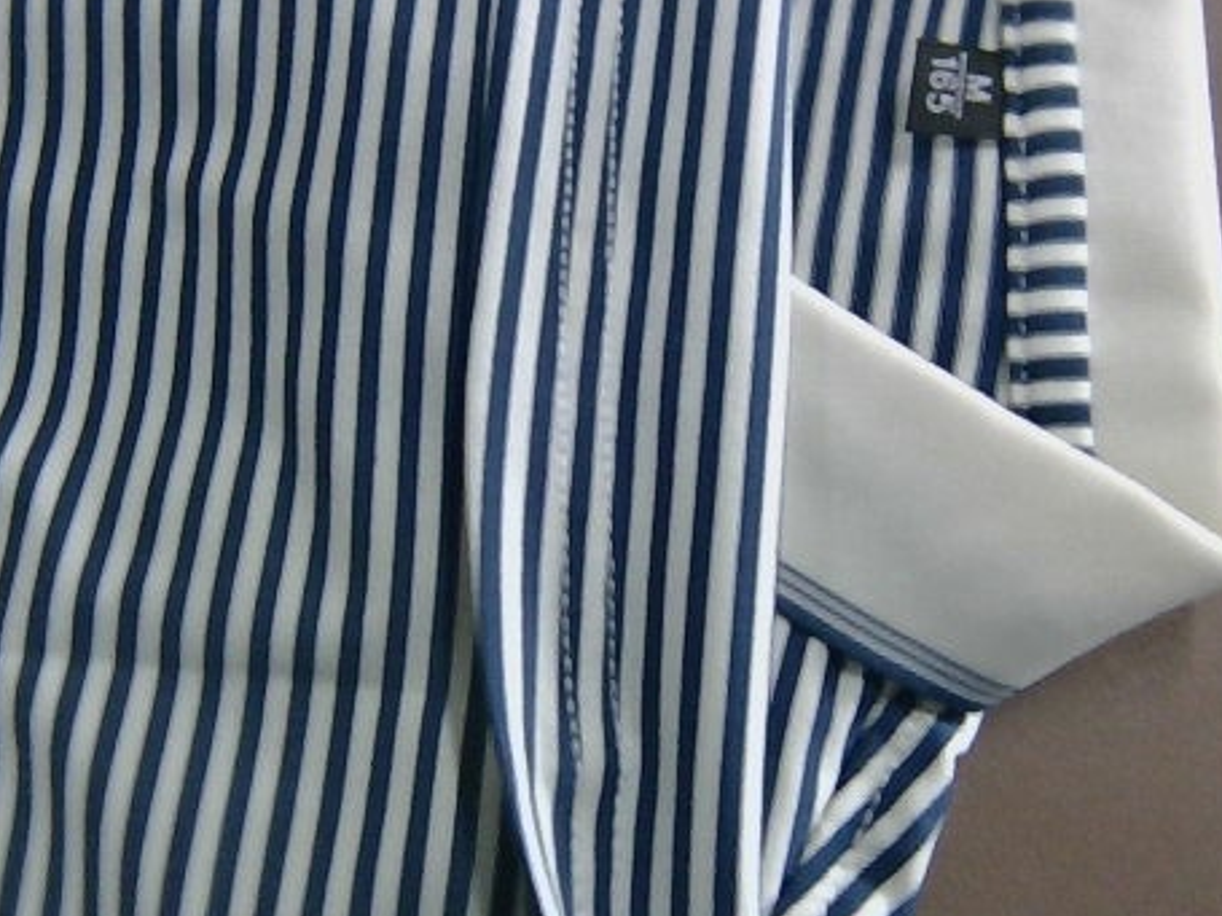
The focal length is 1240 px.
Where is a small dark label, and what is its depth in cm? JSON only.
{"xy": [954, 81], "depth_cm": 18.4}
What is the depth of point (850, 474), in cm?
17.1
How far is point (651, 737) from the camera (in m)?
0.162
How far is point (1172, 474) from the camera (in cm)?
16.8
